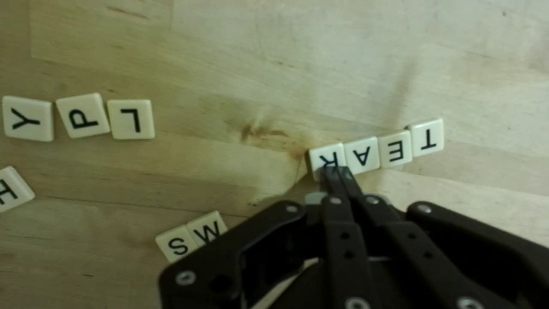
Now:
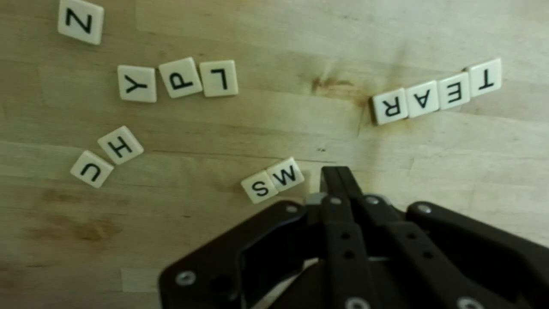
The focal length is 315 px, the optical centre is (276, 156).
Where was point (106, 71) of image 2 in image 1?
out of view
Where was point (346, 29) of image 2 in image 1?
[281, 76]
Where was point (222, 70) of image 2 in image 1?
[134, 110]
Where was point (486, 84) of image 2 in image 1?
[429, 144]
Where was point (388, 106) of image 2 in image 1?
[326, 161]
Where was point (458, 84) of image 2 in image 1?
[399, 142]
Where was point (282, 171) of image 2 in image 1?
[205, 227]
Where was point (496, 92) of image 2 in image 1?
[438, 152]
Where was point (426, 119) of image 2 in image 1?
[367, 177]
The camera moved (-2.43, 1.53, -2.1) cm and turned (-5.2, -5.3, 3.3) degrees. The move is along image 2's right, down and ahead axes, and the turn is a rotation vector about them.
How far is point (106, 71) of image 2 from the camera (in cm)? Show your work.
Match in image 1: out of view, so can't triangulate
Depth by eye: about 17.0 cm
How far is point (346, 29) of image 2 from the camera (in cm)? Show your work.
Match in image 1: (281, 76)
Lens distortion: small
Corrected for the turn = (281, 76) rotated by (5.2, 5.3, -3.3) degrees = (305, 43)
Disparity in x = 305 - 346 = -41 px
Pixels from centre = 305 - 276 = 29 px
Depth = (focal length * move right - pixels from centre * move ahead) / disparity = (315 * (-2.43) - 29 * (-2.1)) / (-41) = (-765.45 - (-60.9)) / (-41) = -704.55 / (-41) = 17.2 cm
